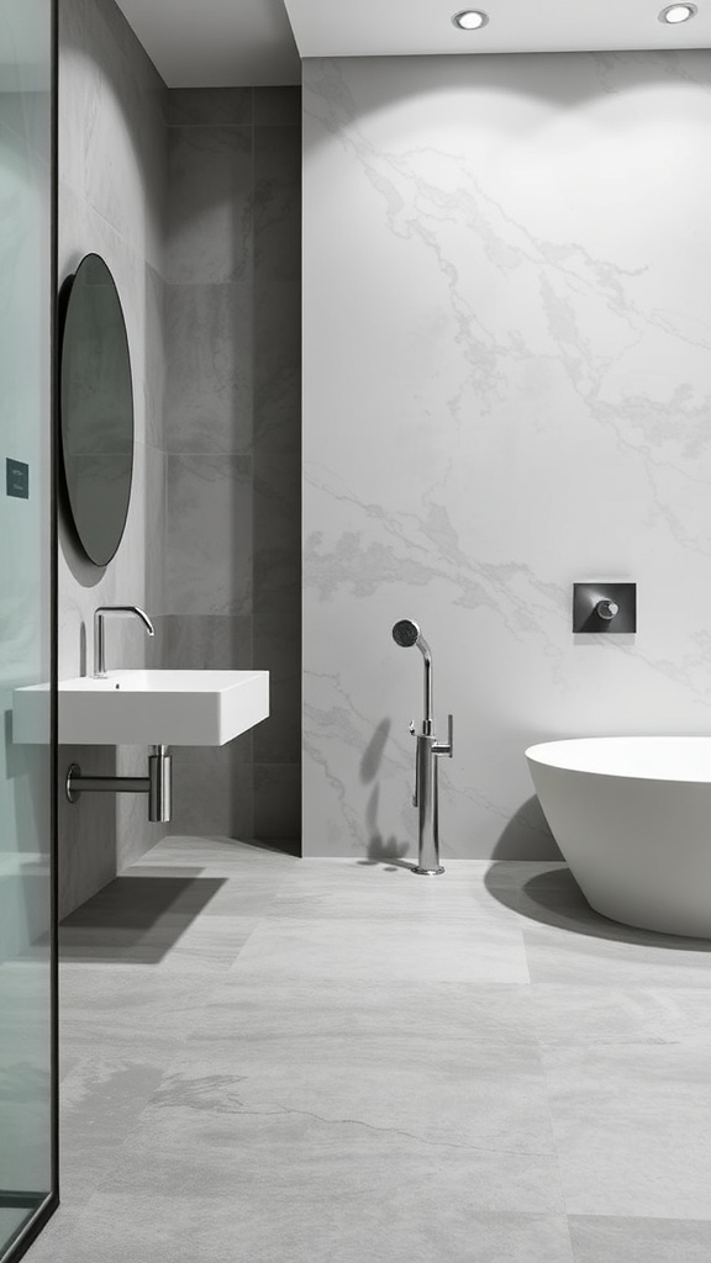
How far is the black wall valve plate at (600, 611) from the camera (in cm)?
380.9
